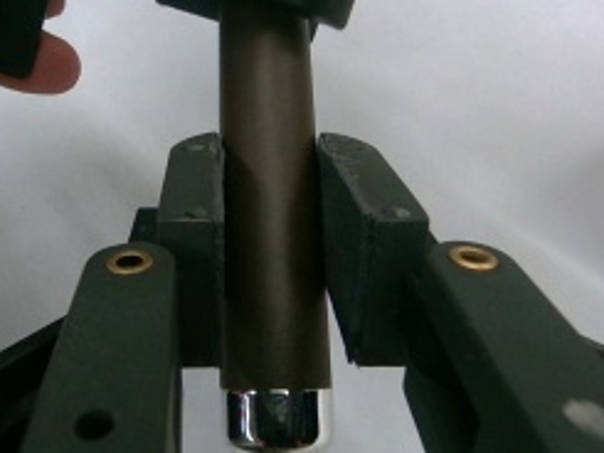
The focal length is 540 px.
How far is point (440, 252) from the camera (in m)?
0.07
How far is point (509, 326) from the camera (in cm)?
6.1
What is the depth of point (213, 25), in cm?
28.4
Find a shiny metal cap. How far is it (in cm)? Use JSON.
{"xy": [279, 419], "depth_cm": 8.6}
